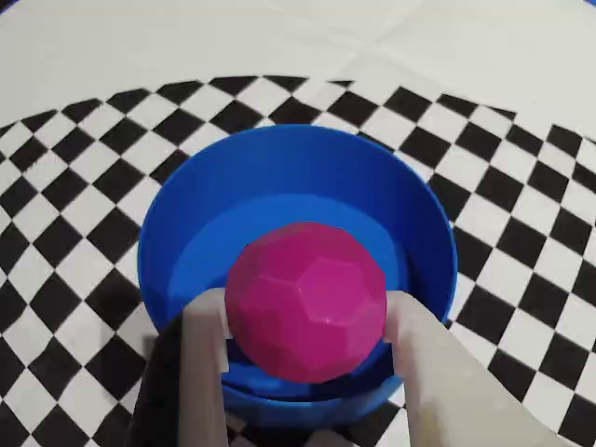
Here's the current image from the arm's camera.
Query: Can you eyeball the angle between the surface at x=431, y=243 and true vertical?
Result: About 0°.
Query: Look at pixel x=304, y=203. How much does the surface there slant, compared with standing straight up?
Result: About 87°.
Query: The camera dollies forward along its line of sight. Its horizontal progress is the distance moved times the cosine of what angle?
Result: About 57°.
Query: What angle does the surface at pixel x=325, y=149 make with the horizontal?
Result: About 89°.
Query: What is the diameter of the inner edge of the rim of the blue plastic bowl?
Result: About 0.097 m.
